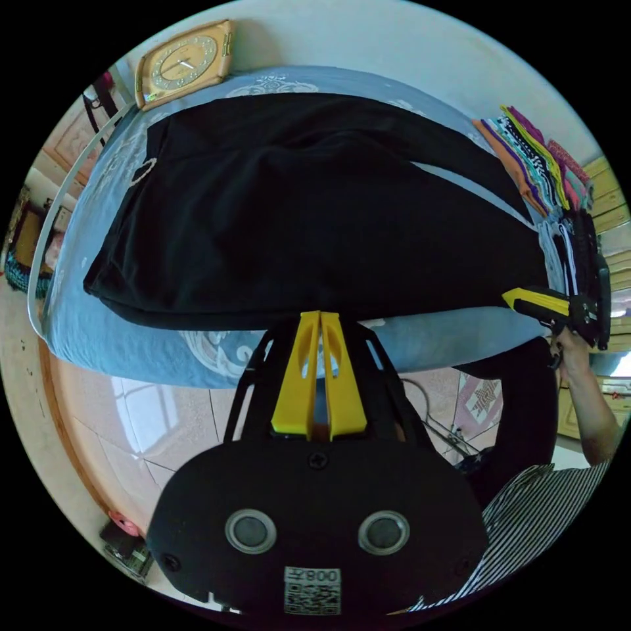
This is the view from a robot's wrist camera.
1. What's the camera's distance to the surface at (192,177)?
I'd estimate 18.9 centimetres.
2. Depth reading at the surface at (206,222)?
The camera is 19.0 centimetres from the surface at (206,222).
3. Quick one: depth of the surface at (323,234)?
I'd say 21.0 centimetres.
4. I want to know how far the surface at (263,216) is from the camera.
Depth: 20.0 centimetres.
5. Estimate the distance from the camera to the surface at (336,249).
That's 21.2 centimetres.
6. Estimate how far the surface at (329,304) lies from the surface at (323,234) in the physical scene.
approx 8.7 centimetres
